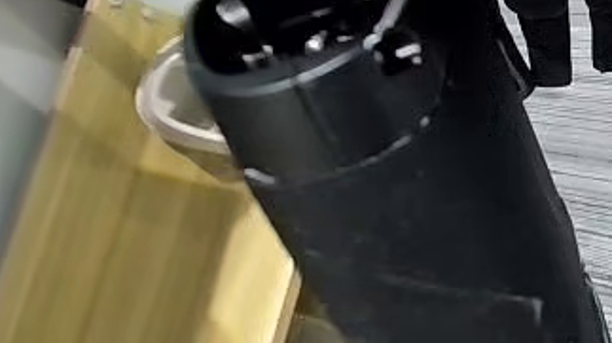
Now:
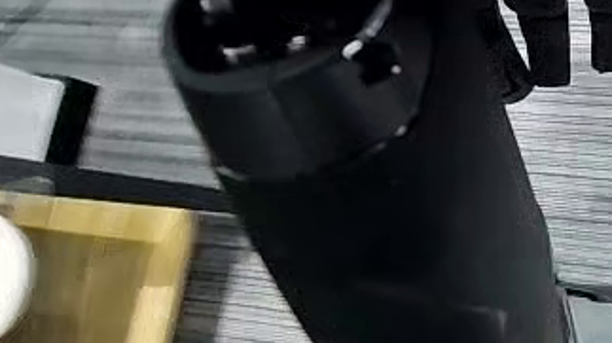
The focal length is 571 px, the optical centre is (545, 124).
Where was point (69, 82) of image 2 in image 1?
hidden
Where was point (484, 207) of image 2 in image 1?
on the gripper
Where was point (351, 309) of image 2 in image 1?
on the gripper
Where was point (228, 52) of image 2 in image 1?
on the gripper
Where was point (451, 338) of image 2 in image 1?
on the gripper
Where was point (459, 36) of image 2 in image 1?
on the gripper
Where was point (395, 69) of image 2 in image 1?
on the gripper
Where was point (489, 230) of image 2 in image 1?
on the gripper
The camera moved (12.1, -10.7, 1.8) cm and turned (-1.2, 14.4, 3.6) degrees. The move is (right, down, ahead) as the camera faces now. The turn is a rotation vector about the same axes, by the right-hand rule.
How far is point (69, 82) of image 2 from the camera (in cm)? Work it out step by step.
Match in image 1: hidden, so can't triangulate
Estimated depth ≈ 80.0 cm
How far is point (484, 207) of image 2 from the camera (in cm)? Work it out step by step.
Match in image 1: it moves with the camera, so can't triangulate
Estimated depth ≈ 7.7 cm
